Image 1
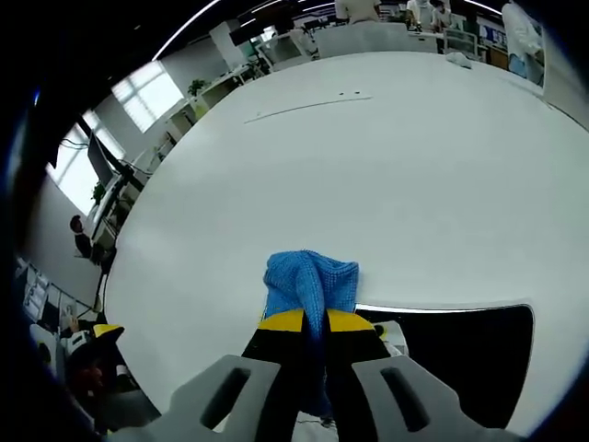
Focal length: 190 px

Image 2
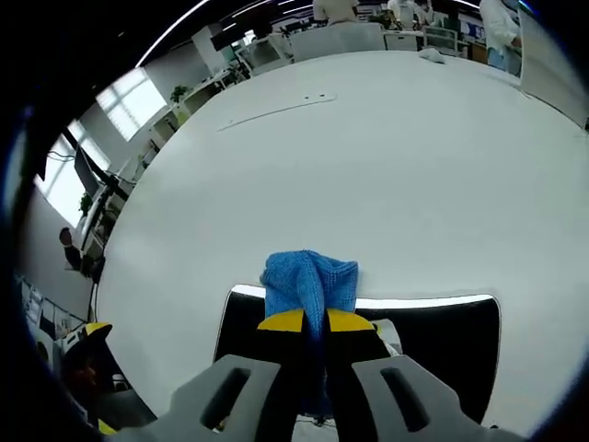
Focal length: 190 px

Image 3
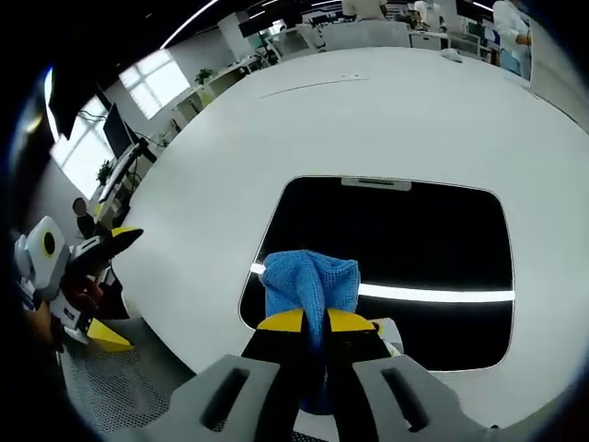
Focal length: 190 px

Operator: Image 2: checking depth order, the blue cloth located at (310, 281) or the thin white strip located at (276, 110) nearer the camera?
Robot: the blue cloth
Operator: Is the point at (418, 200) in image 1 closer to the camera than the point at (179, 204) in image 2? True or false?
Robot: true
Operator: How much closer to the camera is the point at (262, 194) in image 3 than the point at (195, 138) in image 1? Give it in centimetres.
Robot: 28.8 centimetres
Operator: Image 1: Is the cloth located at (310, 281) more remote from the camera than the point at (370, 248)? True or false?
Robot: false
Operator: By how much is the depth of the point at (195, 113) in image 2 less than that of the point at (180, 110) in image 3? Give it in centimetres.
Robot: 265.9 centimetres
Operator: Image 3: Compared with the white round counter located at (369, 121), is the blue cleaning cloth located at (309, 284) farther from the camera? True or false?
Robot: false
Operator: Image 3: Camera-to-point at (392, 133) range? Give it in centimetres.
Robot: 21.5 centimetres
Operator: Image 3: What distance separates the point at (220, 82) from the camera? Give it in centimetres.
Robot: 286.1 centimetres
